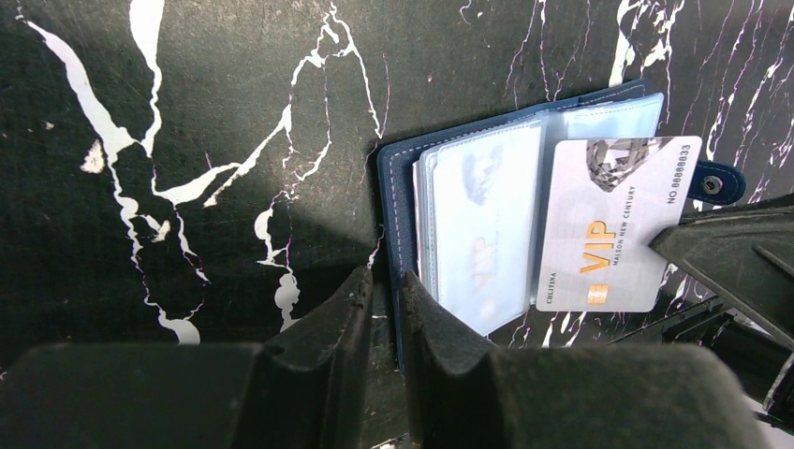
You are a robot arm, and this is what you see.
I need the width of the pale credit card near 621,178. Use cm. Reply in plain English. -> 4.9 cm wide.
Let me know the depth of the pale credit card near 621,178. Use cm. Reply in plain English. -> That's 16.3 cm.
